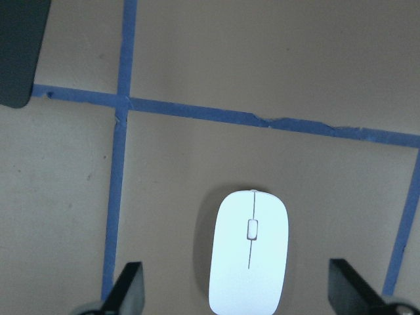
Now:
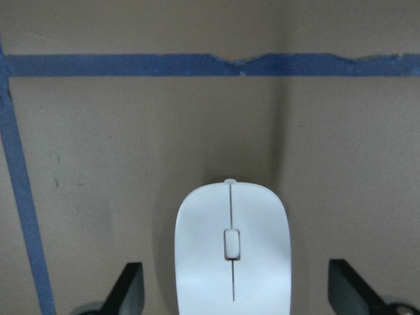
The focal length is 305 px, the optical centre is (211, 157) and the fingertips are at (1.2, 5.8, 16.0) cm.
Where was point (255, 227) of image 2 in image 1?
[268, 220]
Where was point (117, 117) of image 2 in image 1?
[189, 143]
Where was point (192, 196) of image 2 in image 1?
[230, 196]
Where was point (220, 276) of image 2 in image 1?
[242, 249]
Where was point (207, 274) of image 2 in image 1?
[234, 247]
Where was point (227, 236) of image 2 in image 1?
[250, 223]
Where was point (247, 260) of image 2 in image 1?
[261, 241]
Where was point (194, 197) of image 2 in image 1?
[231, 197]
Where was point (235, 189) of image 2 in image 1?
[257, 195]
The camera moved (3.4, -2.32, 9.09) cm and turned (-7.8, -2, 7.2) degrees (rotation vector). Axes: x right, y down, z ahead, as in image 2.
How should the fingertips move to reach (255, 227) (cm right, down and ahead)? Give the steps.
In image 1: (268, 220)
Lens distortion: small
Without the rotation = (268, 220) rotated by (7.8, 2, -7.2) degrees = (283, 170)
Parallax in y = 170 − 227 = -57 px
Pixels from centre = 170 − 157 = 13 px
Depth = (focal length × move down − pixels from centre × move ahead) ÷ parallax = (305 × (-2.32) − 13 × 9.09) ÷ (-57) = (-707.6 − 118.17) ÷ (-57) = -825.77 ÷ (-57) = 14.5 cm
Right of the camera = (x − centre x) × depth ÷ focal length = (255 − 211) × 14.5 ÷ 305 = 2.1 cm
Down from the camera = (y − centre y) × depth ÷ focal length = (227 − 157) × 14.5 ÷ 305 = 3.3 cm
Offset = (right, down, depth) − fingertips = (2.1, 3.3, 14.5) − (1.2, 5.8, 16.0) = (0.9, -2.5, -1.5) cm
Would closing now pinch that exact spot? no
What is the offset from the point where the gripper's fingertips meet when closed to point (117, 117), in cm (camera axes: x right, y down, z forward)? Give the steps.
In image 1: (189, 143)
Lens distortion: small
Without the rotation = (189, 143) rotated by (7.8, 2, -7.2) degrees = (195, 103)
Parallax in x = 195 − 117 = 78 px
Pixels from centre = 195 − 211 = -16 px
Depth = (focal length × move right − pixels from centre × move ahead) ÷ parallax = (305 × 3.4 − (-16) × 9.09) ÷ 78 = (1037 − (-145.44)) ÷ 78 = 1182.44 ÷ 78 = 15.2 cm
Right of the camera = (x − centre x) × depth ÷ focal length = (117 − 211) × 15.2 ÷ 305 = -4.7 cm
Down from the camera = (y − centre y) × depth ÷ focal length = (117 − 157) × 15.2 ÷ 305 = -2.0 cm
Offset = (right, down, depth) − fingertips = (-4.7, -2.0, 15.2) − (1.2, 5.8, 16.0) = (-5.9, -7.8, -0.8) cm
Would closing now pinch that exact spot? no
